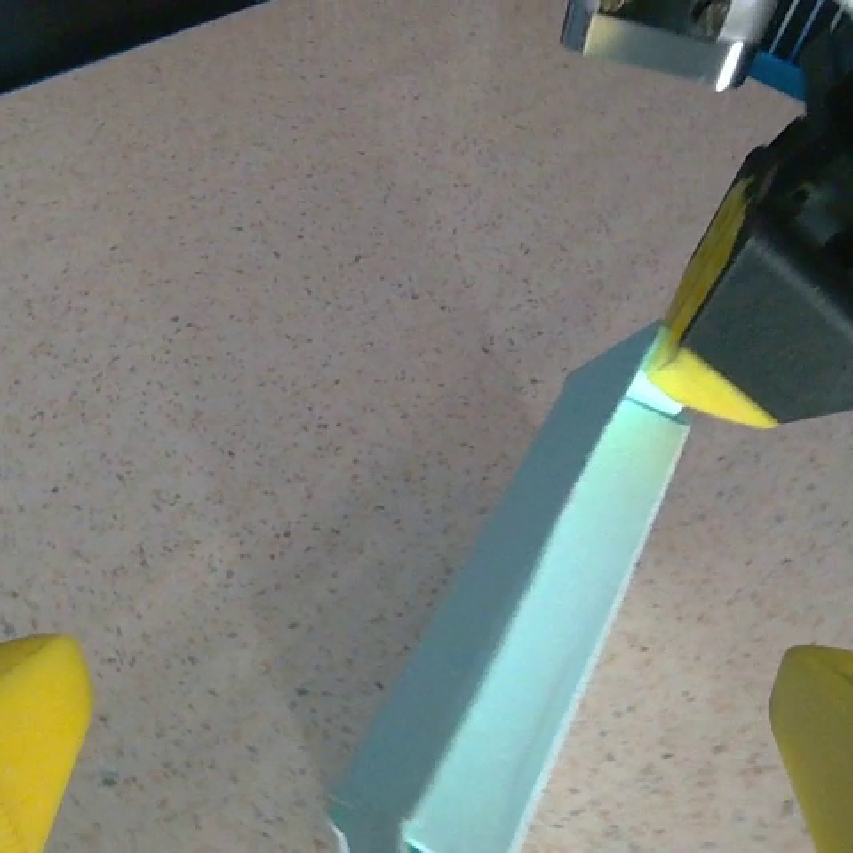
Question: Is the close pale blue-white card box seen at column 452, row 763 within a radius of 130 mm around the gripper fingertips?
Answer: yes

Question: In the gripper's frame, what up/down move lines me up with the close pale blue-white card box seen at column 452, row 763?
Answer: down 56 mm

